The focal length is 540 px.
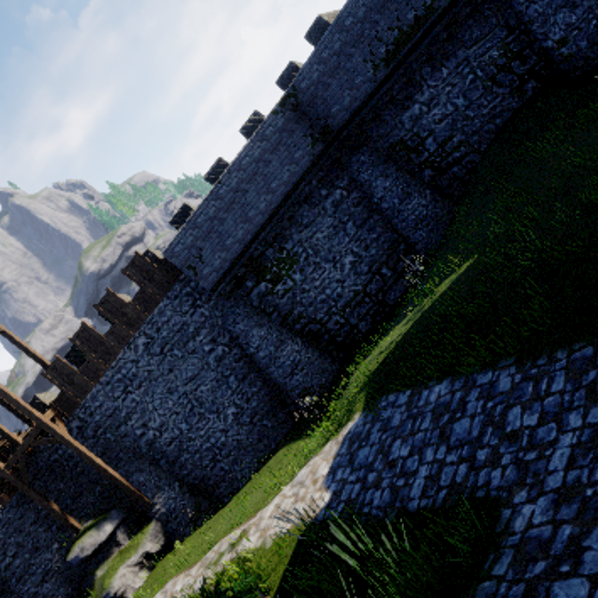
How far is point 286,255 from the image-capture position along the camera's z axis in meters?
22.9

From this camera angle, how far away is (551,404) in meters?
8.11

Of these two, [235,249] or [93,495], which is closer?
[235,249]

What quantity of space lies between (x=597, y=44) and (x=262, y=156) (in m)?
11.5

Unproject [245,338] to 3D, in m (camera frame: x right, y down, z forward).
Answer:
(-2.34, 1.55, 22.87)

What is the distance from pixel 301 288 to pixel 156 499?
11.1 metres

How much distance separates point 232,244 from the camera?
873 inches

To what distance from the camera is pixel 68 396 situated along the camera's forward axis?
23743 millimetres

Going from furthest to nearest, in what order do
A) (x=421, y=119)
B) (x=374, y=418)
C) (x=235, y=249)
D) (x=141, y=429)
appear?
(x=141, y=429) → (x=235, y=249) → (x=421, y=119) → (x=374, y=418)

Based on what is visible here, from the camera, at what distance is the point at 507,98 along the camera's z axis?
18.2 meters

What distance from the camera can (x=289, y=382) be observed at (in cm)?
2267

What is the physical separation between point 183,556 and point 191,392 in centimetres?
630

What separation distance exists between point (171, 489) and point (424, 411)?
16.8m

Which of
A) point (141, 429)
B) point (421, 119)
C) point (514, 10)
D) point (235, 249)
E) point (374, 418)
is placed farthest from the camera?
point (141, 429)

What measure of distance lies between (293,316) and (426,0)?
13.0 m

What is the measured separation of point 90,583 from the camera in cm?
2346

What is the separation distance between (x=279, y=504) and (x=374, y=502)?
411 cm

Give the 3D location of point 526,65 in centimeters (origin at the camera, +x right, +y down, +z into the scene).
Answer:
(703, -742, 1716)

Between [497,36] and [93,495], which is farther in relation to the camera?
[93,495]

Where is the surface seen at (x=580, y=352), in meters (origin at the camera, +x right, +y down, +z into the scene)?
(3.89, 0.68, 8.30)

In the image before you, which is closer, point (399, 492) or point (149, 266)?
point (399, 492)

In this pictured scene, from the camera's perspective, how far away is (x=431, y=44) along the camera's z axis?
1773cm

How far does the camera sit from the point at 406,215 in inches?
838
